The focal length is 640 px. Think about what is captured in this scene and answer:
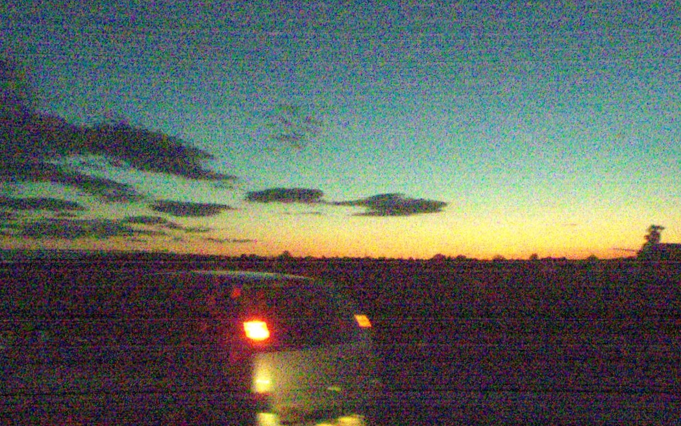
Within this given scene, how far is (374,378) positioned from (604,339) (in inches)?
424

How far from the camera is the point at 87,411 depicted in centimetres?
522

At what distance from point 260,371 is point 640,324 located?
13.7 meters

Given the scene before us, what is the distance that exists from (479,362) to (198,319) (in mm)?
8859

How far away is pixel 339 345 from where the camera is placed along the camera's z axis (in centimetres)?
388

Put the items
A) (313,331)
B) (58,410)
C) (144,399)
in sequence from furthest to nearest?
(58,410) → (144,399) → (313,331)

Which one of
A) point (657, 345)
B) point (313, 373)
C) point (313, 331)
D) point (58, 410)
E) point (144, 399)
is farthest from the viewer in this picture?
point (657, 345)

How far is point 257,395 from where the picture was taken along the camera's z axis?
13.5ft

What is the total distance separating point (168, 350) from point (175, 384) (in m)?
0.29

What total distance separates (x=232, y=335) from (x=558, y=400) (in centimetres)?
523

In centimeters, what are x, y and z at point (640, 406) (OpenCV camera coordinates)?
(382, 236, 762)

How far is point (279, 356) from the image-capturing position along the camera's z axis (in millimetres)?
4129

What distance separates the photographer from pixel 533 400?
26.8 feet

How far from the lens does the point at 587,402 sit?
7953mm

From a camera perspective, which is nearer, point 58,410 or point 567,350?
point 58,410

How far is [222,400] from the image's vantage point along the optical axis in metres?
4.29

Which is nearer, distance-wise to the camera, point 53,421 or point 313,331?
point 313,331

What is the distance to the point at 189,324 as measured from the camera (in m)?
4.70

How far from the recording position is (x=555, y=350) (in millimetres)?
12415

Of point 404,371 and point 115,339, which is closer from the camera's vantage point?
point 404,371

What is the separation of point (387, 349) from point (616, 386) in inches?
249

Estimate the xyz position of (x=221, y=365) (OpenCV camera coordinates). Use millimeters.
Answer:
(-805, 996, 4348)

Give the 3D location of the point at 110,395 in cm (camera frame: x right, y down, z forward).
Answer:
(-178, 137, 502)
